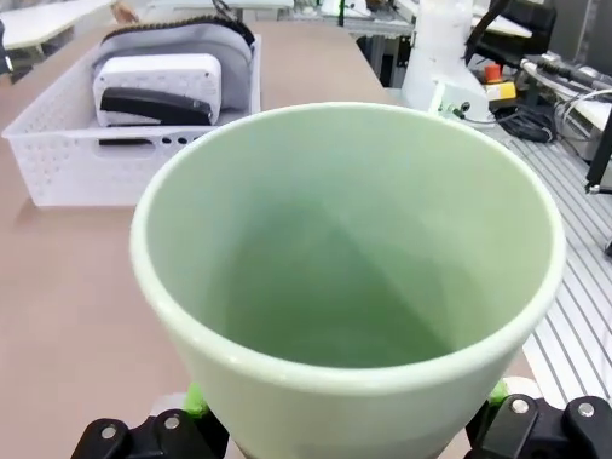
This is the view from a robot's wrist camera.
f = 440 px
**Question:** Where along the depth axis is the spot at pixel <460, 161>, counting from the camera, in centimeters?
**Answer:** 10.3 centimeters

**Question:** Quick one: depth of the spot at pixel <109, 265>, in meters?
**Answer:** 0.293 meters

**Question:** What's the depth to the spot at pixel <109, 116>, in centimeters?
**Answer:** 41.4 centimeters

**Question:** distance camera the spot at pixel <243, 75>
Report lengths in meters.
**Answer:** 0.467 meters

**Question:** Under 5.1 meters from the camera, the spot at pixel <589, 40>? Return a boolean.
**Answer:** true

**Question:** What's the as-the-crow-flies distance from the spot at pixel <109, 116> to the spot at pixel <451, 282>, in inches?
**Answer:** 16.0 inches

